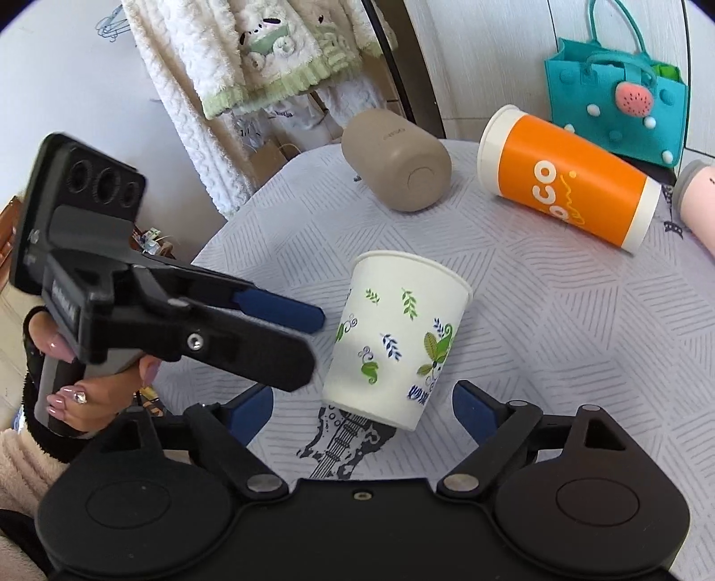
The distance from the camera to the point at x=202, y=173 is eighty-one centimetres.
The camera depth at the point at x=412, y=204 is twenty-seven centimetres.
The camera sees the point at x=221, y=400 at a depth of twenty-three centimetres.
Relative to the camera, the point at x=87, y=414 sits at a depth of fourteen centimetres.
